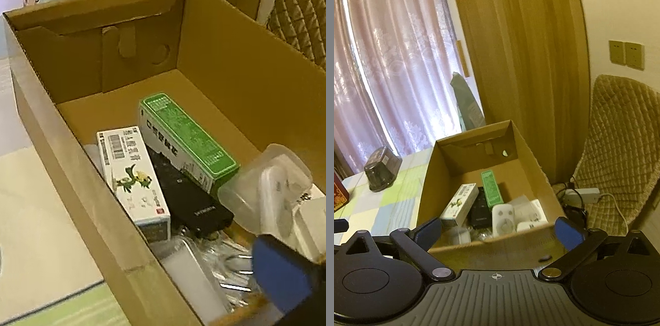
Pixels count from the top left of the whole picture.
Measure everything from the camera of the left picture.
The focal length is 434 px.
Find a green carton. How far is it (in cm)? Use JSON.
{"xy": [187, 141], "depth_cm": 37.3}
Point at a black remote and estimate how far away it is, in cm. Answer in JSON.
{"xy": [189, 199], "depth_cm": 34.5}
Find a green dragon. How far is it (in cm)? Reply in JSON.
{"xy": [134, 179], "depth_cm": 32.7}
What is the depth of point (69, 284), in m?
0.330
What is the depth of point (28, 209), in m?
0.382
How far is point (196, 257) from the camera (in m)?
0.291
